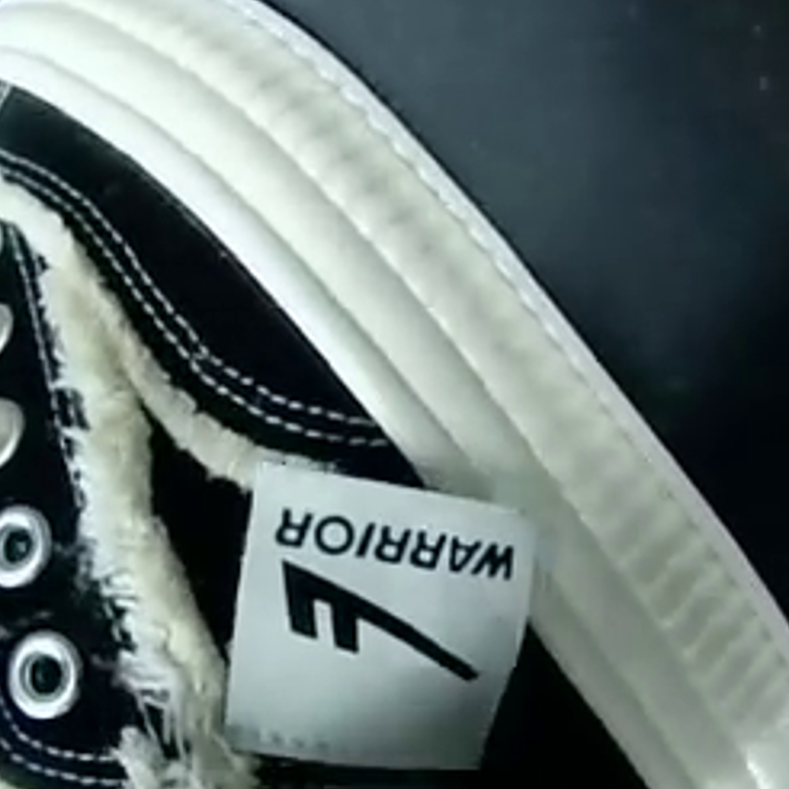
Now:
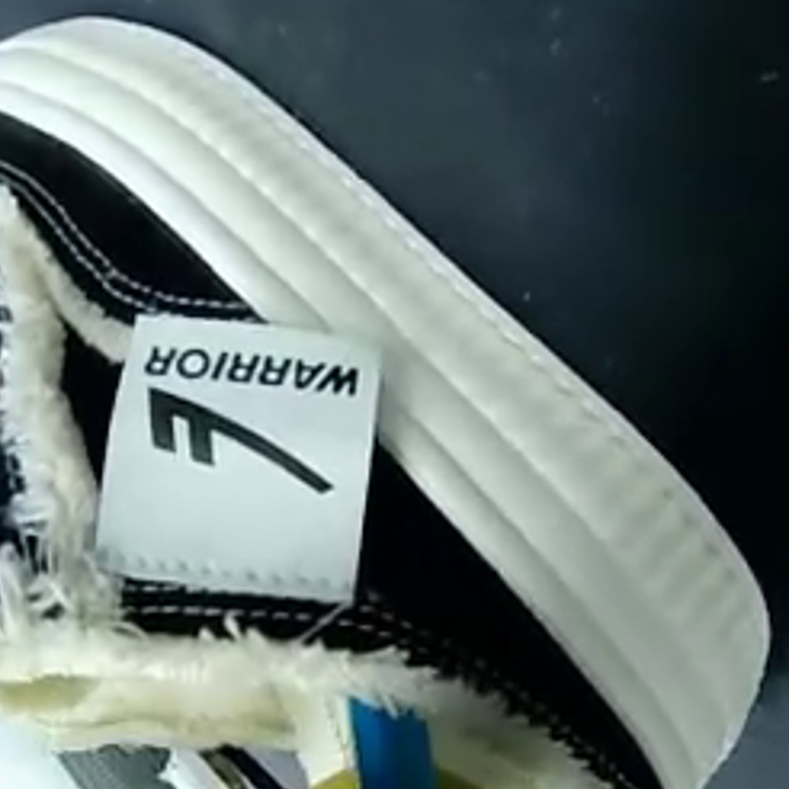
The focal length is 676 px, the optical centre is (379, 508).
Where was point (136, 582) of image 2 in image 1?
[271, 758]
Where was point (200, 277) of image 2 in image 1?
[313, 375]
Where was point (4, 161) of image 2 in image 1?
[51, 171]
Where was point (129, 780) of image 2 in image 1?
hidden
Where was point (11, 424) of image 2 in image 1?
[103, 560]
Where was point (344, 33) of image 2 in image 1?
[492, 46]
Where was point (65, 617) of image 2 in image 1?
out of view
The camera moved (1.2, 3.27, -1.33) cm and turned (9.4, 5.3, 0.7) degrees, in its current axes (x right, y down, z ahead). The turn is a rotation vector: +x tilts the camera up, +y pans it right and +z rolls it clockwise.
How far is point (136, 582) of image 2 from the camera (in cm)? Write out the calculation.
Same point in image 1: (271, 758)
Lens distortion: too large to triangulate
Depth ≈ 8.3 cm
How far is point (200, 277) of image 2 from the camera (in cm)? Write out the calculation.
Same point in image 1: (313, 375)
Lens distortion: too large to triangulate
Depth ≈ 10.0 cm
